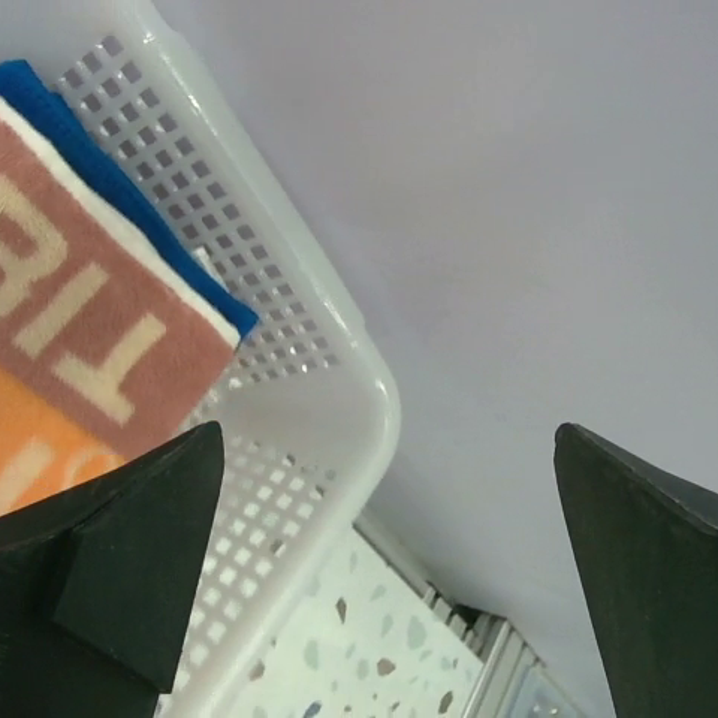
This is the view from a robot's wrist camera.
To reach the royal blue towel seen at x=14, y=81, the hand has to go left.
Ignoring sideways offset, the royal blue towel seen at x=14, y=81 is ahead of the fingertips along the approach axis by 14.0 centimeters.
